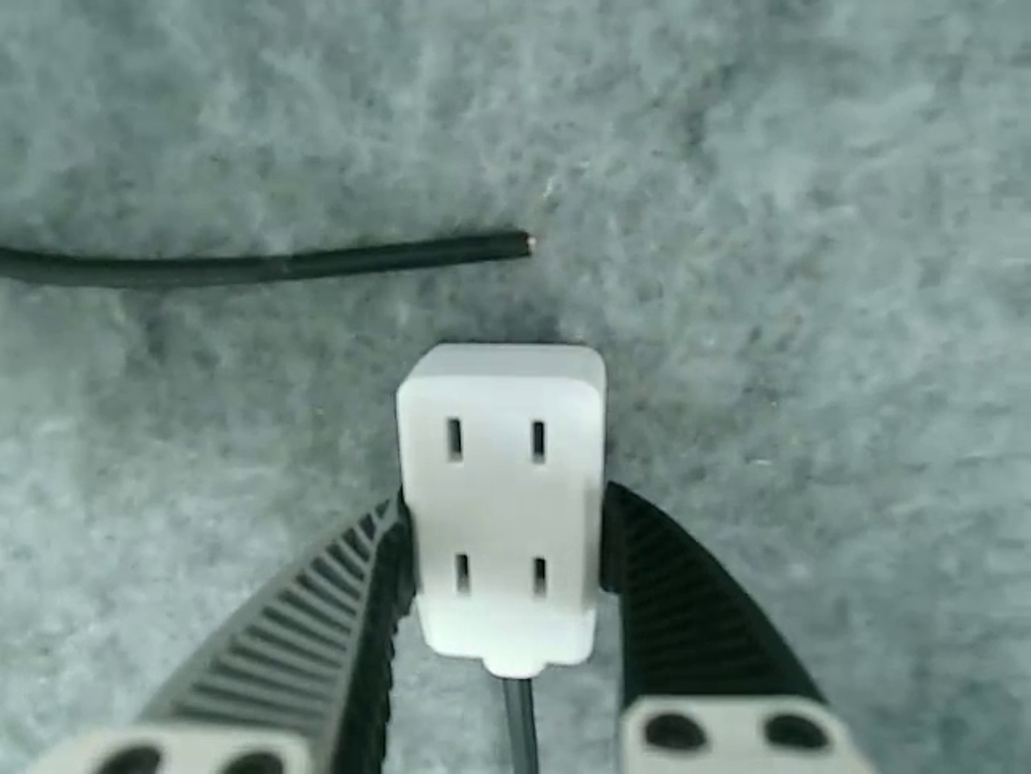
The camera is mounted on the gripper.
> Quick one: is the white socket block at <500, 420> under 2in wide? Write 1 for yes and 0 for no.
1
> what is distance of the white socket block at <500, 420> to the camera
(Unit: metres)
0.105m
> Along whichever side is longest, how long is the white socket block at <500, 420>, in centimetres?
5.5cm
